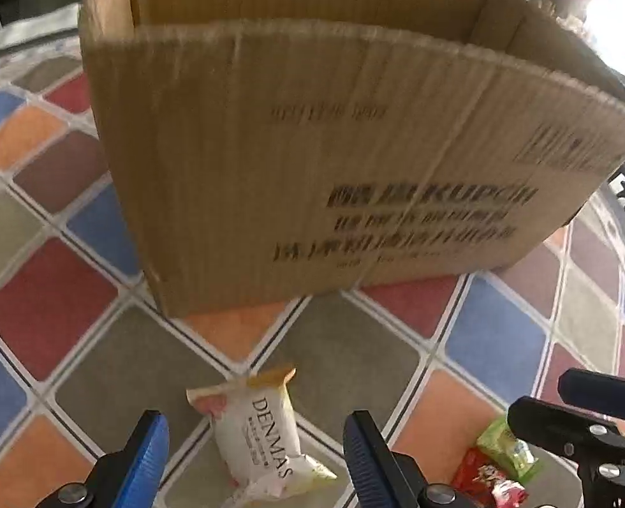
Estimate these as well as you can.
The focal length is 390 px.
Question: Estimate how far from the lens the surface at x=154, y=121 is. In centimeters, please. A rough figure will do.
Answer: That's 8 cm.

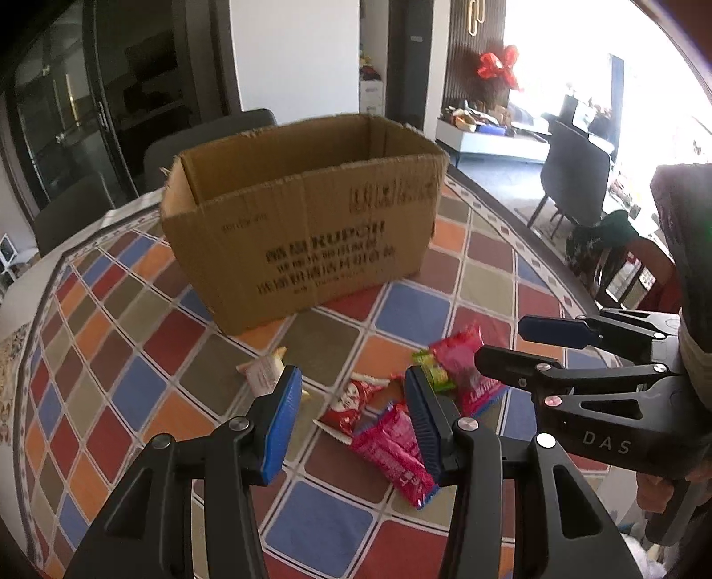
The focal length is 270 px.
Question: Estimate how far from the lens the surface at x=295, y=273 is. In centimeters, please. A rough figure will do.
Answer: That's 23 cm.

